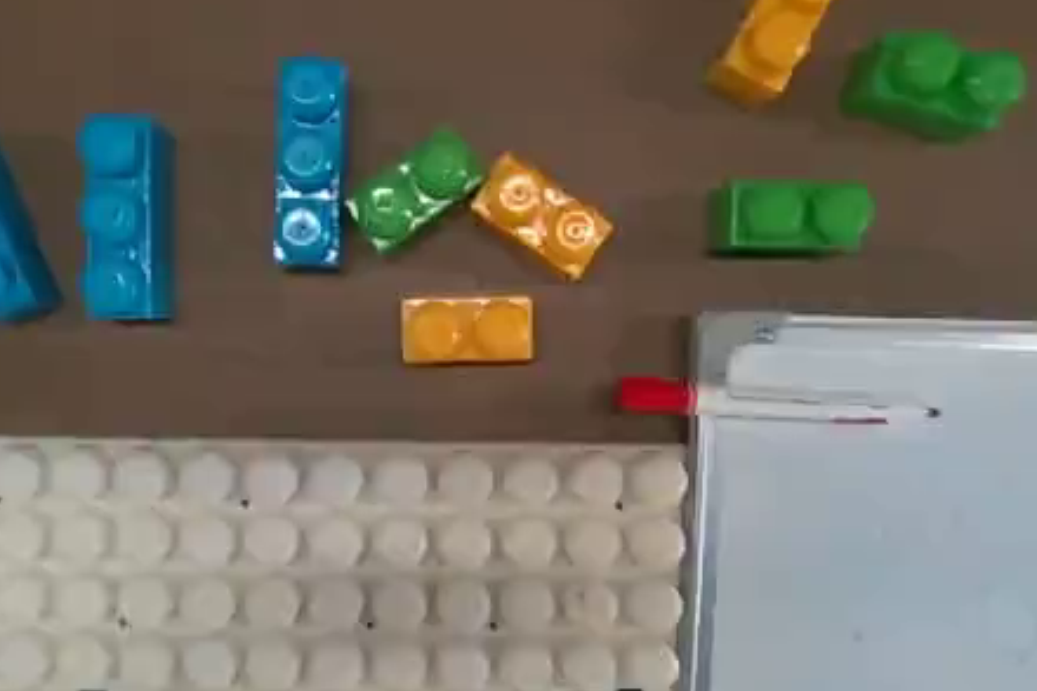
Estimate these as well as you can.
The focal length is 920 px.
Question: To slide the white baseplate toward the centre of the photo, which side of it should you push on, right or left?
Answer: Left.

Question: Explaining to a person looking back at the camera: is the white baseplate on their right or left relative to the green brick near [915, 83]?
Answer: Right.

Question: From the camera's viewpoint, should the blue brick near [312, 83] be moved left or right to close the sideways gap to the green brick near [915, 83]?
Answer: Right.

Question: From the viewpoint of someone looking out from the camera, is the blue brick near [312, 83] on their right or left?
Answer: Left.

